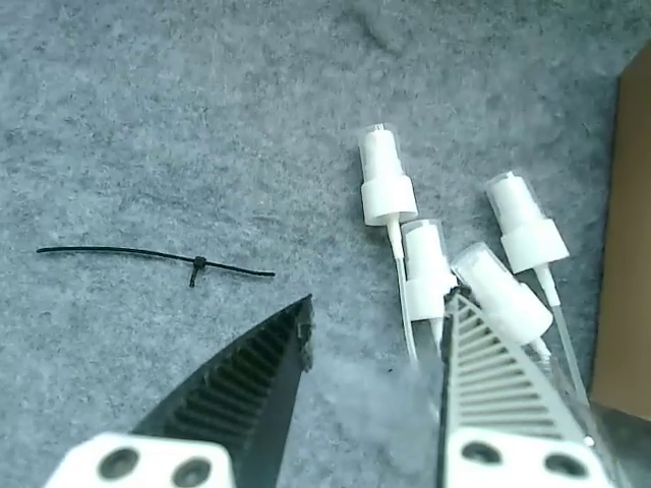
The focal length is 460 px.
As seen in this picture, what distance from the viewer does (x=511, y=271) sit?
0.204 meters

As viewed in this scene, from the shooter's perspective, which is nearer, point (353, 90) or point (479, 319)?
point (479, 319)

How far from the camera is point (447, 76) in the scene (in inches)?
8.67

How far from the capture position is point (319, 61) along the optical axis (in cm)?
22.5

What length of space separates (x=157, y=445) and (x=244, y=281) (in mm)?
134

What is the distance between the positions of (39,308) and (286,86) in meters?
0.156

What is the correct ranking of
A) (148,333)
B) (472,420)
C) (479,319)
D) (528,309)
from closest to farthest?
(472,420)
(479,319)
(528,309)
(148,333)

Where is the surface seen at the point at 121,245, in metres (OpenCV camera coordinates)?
(-0.095, 0.001, 0.216)

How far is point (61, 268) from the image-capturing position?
0.215 meters

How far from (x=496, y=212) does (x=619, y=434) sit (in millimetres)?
106

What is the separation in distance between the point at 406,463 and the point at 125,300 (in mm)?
143

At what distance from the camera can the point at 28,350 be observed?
8.27 inches

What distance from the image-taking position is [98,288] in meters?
0.213

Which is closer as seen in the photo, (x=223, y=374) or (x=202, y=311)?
(x=223, y=374)

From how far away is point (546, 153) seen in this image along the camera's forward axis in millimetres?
212

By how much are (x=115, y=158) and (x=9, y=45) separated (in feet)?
0.285

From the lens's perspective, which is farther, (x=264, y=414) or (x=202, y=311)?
(x=202, y=311)

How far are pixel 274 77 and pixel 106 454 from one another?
189 mm

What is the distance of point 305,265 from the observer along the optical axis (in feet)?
0.688

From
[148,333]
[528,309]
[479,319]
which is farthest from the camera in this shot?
[148,333]

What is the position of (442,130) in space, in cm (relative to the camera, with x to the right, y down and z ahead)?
(5.6, -5.3, 21.6)

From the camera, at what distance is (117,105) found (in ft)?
0.744

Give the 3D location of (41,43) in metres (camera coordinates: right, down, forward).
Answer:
(-0.145, -0.102, 0.234)
